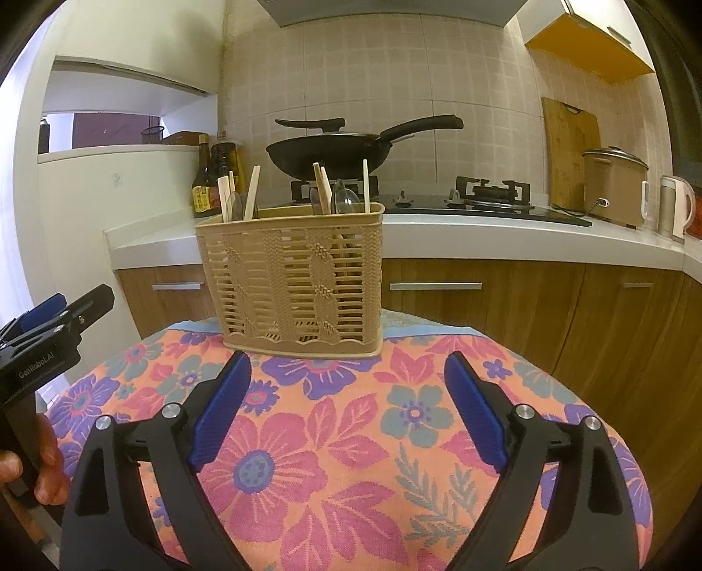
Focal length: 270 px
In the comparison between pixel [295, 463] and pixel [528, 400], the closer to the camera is pixel [295, 463].
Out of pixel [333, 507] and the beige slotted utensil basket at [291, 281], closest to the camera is pixel [333, 507].
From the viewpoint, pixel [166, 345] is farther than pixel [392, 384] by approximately 55 millimeters.
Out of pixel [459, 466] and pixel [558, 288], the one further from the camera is pixel [558, 288].
